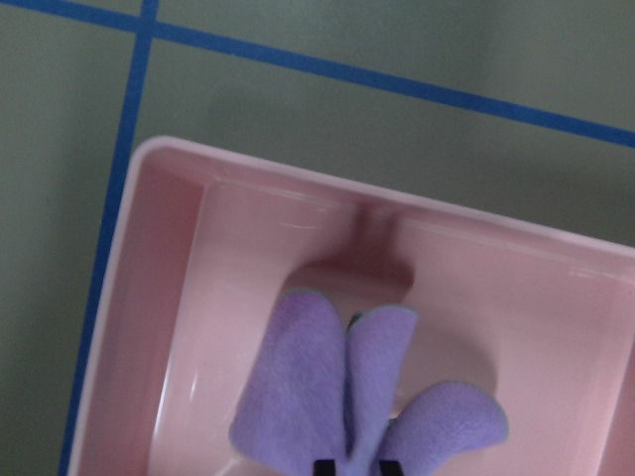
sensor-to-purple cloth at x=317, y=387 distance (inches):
8.0
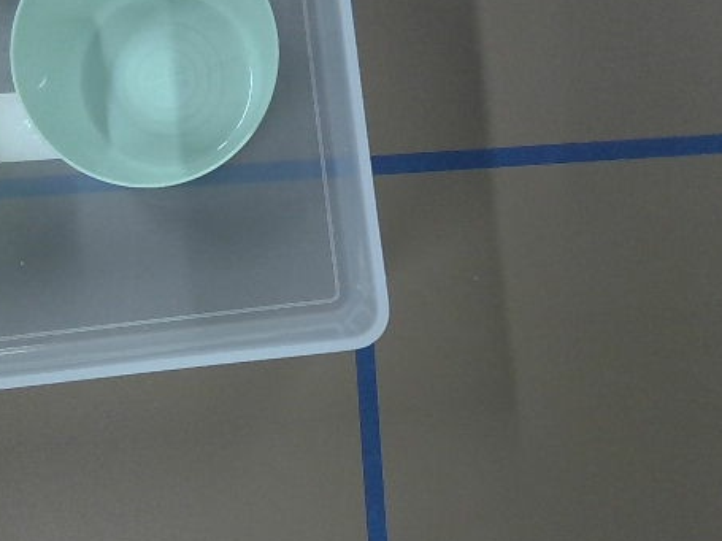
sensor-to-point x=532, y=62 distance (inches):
15.2
